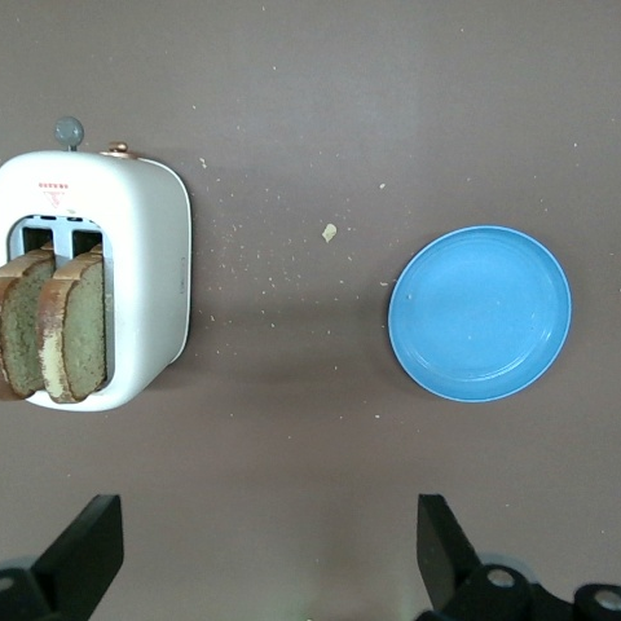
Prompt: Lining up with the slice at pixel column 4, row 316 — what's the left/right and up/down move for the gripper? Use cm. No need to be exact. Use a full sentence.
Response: For a straight-on approach to the slice at pixel column 4, row 316, shift the end effector 20 cm left and 5 cm up.

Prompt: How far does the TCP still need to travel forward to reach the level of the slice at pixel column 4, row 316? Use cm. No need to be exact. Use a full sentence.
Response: The forward offset of the slice at pixel column 4, row 316 from the gripper's fingertips along the tool axis is 19 cm.

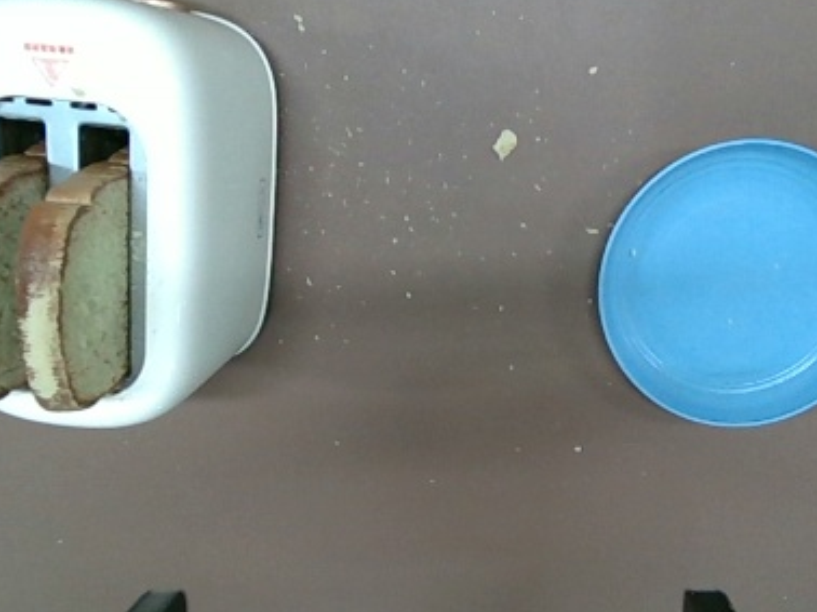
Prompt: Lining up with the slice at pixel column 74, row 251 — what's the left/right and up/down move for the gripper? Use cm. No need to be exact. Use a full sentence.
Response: For a straight-on approach to the slice at pixel column 74, row 251, shift the end effector 17 cm left and 6 cm up.

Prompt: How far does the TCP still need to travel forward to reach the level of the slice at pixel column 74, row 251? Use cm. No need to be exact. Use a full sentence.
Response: The forward offset of the slice at pixel column 74, row 251 from the gripper's fingertips along the tool axis is 20 cm.

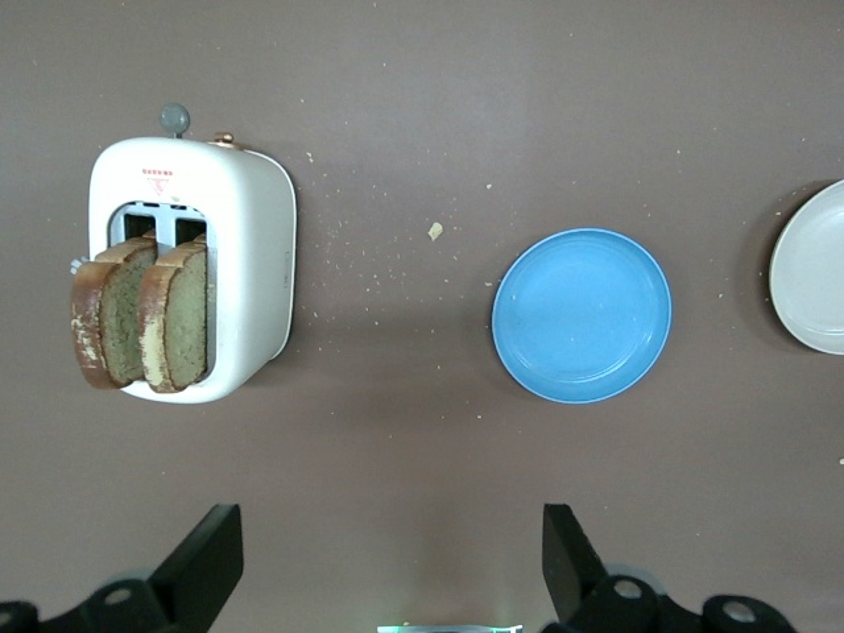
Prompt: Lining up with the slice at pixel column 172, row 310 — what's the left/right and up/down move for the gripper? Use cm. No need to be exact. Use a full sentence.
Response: For a straight-on approach to the slice at pixel column 172, row 310, shift the end effector 17 cm left and 5 cm up.

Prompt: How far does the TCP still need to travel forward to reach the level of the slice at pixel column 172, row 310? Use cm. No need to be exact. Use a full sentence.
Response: The forward offset of the slice at pixel column 172, row 310 from the gripper's fingertips along the tool axis is 20 cm.

